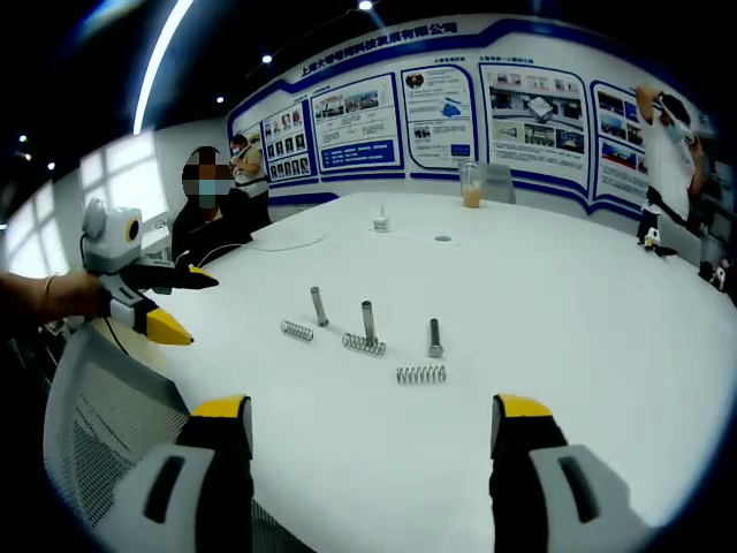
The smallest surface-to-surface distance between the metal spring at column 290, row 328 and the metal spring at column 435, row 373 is 5 in.
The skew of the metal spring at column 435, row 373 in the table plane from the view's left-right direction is 4°.
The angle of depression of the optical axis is 28°.
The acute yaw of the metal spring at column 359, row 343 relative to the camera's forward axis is 61°.
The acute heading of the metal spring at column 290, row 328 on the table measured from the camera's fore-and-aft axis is 59°.
